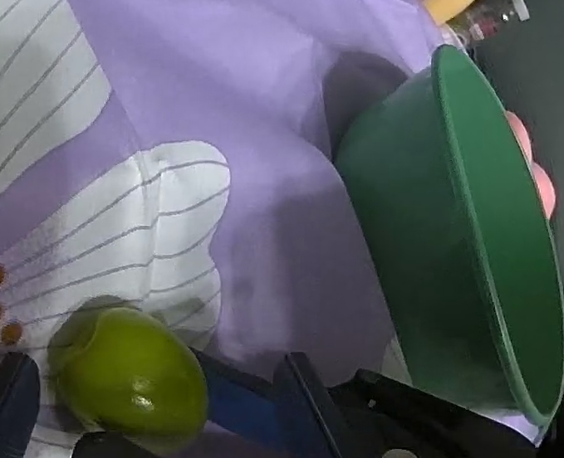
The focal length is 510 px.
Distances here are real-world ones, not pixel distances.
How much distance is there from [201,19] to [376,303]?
14.2cm

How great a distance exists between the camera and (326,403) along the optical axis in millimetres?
101

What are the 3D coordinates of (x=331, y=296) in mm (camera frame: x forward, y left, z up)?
(186, -18, -24)

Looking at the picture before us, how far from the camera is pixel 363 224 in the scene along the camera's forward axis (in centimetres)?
21.9

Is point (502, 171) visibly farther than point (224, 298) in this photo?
Yes

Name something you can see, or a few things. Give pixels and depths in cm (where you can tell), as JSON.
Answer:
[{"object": "green bowl", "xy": [478, 192]}, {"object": "green oval fruit", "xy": [129, 380], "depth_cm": 10.8}]

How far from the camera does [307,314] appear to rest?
17.9cm

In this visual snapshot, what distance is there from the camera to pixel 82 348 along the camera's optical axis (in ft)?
0.359

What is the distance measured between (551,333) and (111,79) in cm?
30.6

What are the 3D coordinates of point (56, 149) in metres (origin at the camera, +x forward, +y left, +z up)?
(0.108, 0.051, 0.019)

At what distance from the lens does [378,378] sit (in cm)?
16.5

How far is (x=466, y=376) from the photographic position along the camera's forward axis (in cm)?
19.8

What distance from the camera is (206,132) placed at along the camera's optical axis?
0.487 ft

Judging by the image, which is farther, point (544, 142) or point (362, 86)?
point (544, 142)

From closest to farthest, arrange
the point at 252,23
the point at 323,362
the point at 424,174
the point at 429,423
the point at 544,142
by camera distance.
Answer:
the point at 429,423
the point at 323,362
the point at 424,174
the point at 252,23
the point at 544,142

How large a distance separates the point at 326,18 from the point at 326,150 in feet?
0.389

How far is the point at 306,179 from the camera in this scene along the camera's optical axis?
0.184 meters
